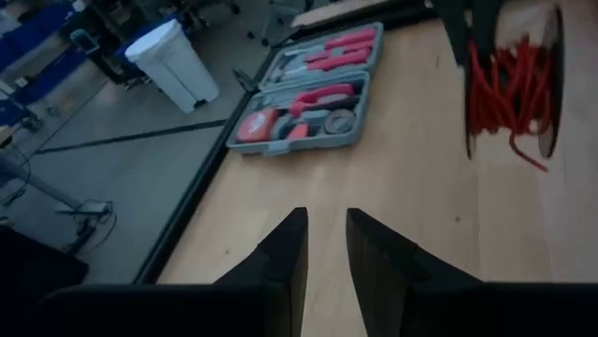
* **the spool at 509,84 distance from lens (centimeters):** 13.3
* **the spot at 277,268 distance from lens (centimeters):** 6.4
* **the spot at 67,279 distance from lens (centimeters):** 168.9
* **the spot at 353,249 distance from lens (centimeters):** 9.4
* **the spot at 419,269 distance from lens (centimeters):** 6.4
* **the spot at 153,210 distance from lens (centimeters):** 189.7
